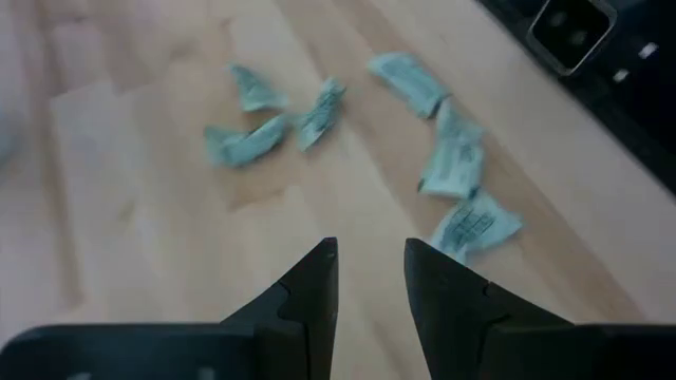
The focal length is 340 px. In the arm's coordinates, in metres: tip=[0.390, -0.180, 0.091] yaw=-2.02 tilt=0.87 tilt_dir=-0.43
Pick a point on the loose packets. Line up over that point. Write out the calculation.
Loose packets: pixel (454, 168)
Where the gripper would land: (365, 302)
Gap right in the image ≈ 0.053 m
Gap up in the image ≈ 0.071 m
Image right, in the arm's axes = (cos(yaw), sin(yaw)) = (cos(-2.02), sin(-2.02)) = (-0.434, -0.901)
Image up, in the arm's axes = (-sin(yaw), cos(yaw)) = (0.901, -0.434)
Move = gap right × image right + gap up × image up = 0.053 × (-0.434, -0.901) + 0.071 × (0.901, -0.434) = (0.041, -0.079) m
New position = tip + move = (0.390, -0.180) + (0.041, -0.079) = (0.431, -0.259) m
Distance to move = √(0.041² + (-0.079)²) = 0.089 m
Lined up before the move (within 0.02 m)? 0.089 ≥ 0.02, so no
